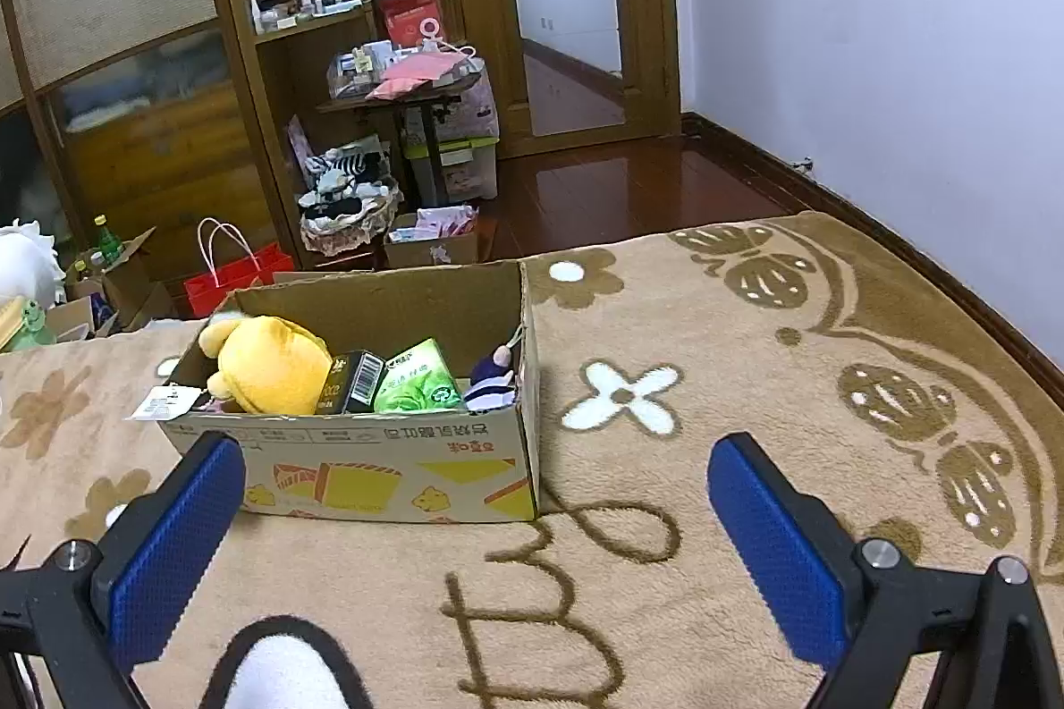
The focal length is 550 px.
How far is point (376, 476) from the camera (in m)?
0.312
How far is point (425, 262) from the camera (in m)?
1.419
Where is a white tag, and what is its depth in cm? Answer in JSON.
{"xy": [164, 400], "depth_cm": 31.1}
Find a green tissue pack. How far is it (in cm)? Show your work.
Location: (421, 377)
Opposite edges: (371, 406), (448, 370)
Size in pixels = sqrt((448 - 371)^2 + (406 - 370)^2) = 85 px
Actual size: about 5.3 cm
Depth = focal length * actual size / size in pixels = 550 * 5.3 / 85 = 34.3 cm
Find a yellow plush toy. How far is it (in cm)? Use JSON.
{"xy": [273, 358], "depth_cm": 34.4}
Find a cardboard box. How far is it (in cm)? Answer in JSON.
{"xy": [389, 472], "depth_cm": 30.8}
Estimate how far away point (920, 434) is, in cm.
29.8
